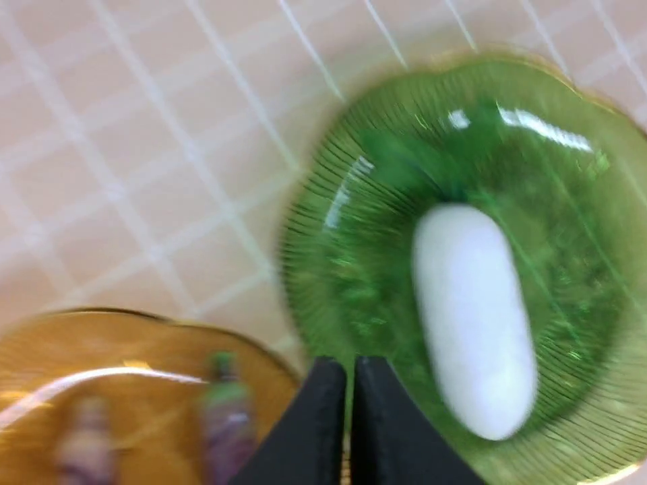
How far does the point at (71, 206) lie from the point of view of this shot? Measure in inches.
approx. 12.1 in
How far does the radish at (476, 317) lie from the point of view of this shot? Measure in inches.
approx. 11.3 in
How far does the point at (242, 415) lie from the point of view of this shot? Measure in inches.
approx. 11.0 in
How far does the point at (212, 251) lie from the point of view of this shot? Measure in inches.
approx. 12.5 in
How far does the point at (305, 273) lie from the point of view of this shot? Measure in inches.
approx. 11.6 in
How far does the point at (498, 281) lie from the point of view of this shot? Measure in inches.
approx. 11.5 in
